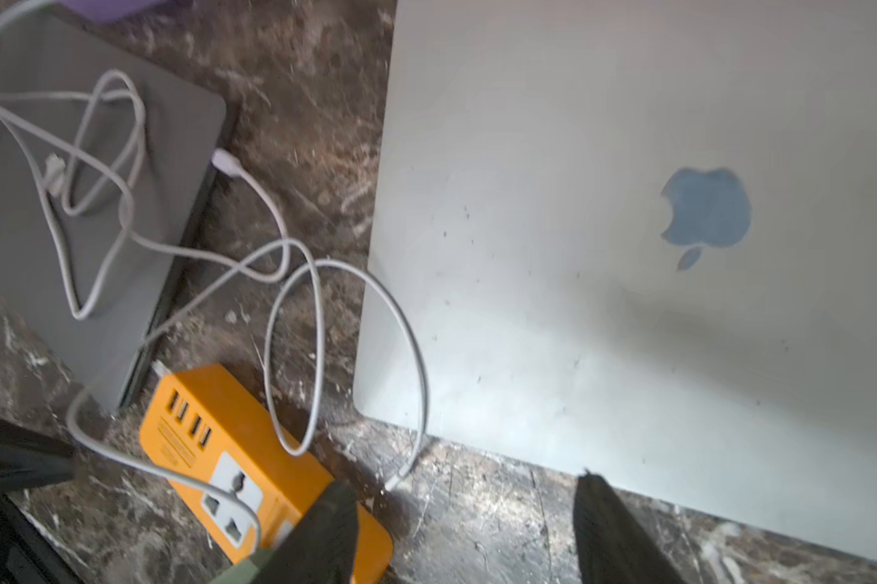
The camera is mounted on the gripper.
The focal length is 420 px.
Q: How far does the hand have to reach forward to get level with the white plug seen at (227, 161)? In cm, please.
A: 19.7 centimetres
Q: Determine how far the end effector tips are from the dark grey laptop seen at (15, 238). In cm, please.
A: 44.5 centimetres
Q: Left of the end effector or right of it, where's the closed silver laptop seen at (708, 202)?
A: right
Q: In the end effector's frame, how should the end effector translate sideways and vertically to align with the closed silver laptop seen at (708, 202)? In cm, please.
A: right by 9.3 centimetres; up by 3.5 centimetres
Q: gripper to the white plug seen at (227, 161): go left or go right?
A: left
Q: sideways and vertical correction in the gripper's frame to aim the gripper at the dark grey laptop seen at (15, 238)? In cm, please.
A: left by 36.8 centimetres; down by 4.8 centimetres
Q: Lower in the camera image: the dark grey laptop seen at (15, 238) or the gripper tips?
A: the gripper tips
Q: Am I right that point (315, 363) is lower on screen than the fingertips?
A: no
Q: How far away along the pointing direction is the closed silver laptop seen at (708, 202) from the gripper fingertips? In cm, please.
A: 9.2 centimetres
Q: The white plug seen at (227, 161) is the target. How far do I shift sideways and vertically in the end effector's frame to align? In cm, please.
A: left by 15.1 centimetres; up by 2.3 centimetres
